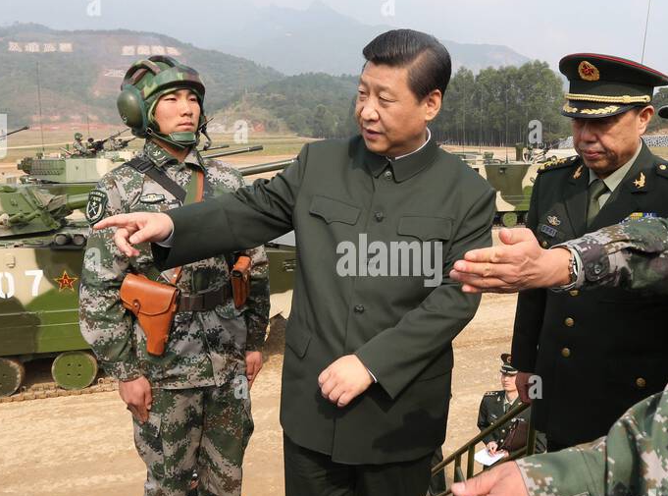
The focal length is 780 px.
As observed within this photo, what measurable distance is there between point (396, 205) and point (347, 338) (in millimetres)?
441

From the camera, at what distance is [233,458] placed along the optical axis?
3.32 m

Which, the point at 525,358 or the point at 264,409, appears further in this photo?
the point at 264,409

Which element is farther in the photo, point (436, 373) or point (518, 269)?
point (436, 373)

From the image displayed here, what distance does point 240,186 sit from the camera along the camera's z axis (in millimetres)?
3550

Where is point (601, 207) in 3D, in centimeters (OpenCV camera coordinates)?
(101, -15, 288)

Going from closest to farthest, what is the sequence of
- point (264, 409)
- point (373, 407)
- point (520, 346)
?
point (373, 407)
point (520, 346)
point (264, 409)

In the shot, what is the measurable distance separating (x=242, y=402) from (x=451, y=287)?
4.60 ft

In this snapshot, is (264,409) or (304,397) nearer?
(304,397)

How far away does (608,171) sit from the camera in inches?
116

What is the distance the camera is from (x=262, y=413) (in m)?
8.68

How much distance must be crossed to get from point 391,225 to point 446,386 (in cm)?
54

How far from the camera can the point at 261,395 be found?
9.42 metres

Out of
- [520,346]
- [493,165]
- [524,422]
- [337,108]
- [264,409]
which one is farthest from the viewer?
[337,108]

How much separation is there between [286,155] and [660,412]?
1666 inches

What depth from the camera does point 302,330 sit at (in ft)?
7.99

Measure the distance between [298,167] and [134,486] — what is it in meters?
5.50

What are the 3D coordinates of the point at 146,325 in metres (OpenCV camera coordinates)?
(-0.72, 0.30, 3.05)

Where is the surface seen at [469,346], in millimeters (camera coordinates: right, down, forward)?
(2002, 1449, 11285)

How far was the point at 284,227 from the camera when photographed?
2603 mm

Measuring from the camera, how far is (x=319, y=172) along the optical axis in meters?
2.53

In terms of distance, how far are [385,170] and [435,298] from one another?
46 centimetres

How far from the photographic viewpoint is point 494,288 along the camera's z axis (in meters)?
1.65
